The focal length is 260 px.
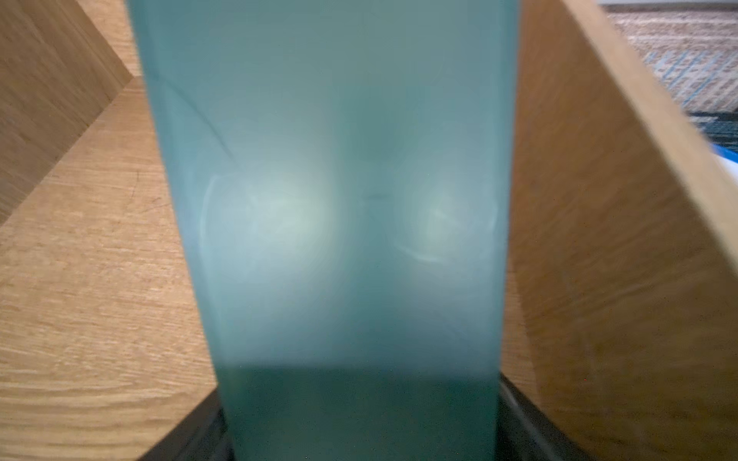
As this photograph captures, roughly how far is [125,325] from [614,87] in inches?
8.48

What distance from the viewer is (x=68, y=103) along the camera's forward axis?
18.8cm

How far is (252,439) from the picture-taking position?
2.48 inches

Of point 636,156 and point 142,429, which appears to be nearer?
point 636,156

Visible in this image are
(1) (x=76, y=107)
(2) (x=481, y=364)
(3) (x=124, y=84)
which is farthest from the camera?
(3) (x=124, y=84)

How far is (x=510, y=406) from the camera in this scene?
0.070 meters

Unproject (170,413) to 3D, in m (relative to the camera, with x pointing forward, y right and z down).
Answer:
(0.109, -0.082, 0.073)

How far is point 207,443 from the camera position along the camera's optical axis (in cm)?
6.4

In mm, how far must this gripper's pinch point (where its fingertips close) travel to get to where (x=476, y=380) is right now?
46

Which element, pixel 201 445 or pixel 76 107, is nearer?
pixel 201 445

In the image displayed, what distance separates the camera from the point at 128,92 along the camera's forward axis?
224 mm

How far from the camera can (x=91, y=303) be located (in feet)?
0.441

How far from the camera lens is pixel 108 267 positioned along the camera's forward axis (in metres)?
0.144

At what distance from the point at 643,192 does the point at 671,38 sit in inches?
12.49

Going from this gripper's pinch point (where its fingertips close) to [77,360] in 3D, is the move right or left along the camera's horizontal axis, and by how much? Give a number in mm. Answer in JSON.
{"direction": "left", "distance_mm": 136}

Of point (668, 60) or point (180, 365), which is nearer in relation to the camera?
point (180, 365)

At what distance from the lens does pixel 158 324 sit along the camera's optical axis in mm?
128

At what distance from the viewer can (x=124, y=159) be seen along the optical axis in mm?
185

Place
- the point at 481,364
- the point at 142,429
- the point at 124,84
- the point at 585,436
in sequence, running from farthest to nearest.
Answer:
the point at 124,84 > the point at 142,429 > the point at 585,436 > the point at 481,364

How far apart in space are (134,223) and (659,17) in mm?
456

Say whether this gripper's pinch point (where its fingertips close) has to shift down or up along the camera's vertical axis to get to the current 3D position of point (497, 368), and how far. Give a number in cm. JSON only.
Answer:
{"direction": "up", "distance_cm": 1.9}

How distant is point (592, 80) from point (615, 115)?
0.016 metres

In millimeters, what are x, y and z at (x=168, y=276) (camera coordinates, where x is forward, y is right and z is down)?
(140, -106, 24)

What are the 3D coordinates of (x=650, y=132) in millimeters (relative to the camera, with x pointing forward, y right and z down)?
(65, 72, -23)

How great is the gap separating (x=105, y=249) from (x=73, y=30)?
165 millimetres

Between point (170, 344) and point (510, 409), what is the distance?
0.142 m

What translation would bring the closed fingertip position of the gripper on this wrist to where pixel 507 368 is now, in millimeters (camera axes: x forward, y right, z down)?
(17, 61, 6)
